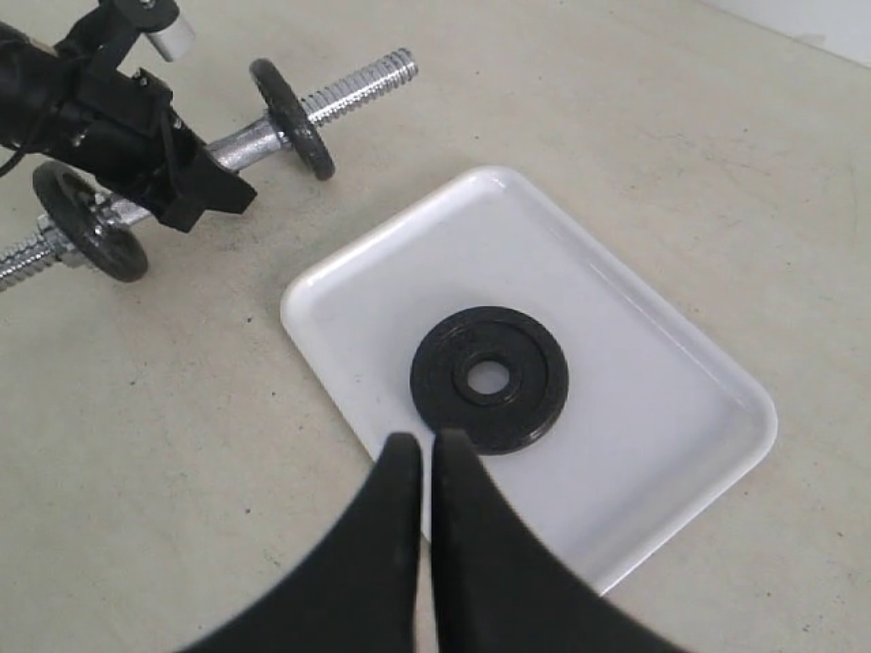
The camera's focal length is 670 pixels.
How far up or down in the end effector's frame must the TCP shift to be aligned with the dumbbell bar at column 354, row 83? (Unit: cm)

Move 5.0 cm up.

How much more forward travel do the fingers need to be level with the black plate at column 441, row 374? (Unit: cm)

Looks like 25.0 cm.

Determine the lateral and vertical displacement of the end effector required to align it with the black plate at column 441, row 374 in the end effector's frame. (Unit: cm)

Move 0.8 cm right and 10.7 cm down.

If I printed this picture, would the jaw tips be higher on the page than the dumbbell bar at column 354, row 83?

No.

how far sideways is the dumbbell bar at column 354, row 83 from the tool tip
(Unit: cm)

Best guess: 4.8 cm left.

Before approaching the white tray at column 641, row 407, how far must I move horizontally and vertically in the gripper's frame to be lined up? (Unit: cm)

It's 12.1 cm right and 11.9 cm down in the gripper's frame.

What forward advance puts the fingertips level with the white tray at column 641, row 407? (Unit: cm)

That'd be 23.3 cm.

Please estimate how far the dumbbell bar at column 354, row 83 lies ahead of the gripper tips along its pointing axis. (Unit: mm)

Still 369 mm.

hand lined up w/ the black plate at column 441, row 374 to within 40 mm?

no

